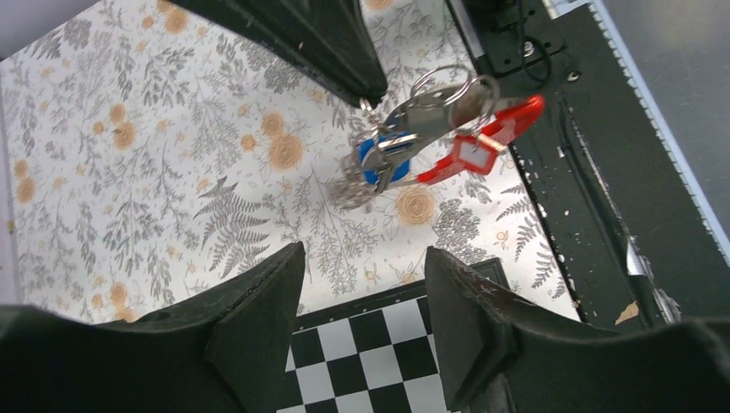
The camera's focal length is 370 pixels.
Q1. Say whether the surface at <208, 99> sits closer to the lens than the surface at <40, 151> does.
[A] Yes [B] No
A1. A

Q2. Compute the depth of the surface at <166, 272> in camera coordinates.
[A] 47.4 cm [B] 247.1 cm [C] 142.5 cm [D] 82.2 cm
A2. A

Q3. The surface at <83, 142> and the surface at <609, 353>: distance?
[A] 13.0 cm [B] 39.6 cm [C] 22.7 cm [D] 69.3 cm
A3. D

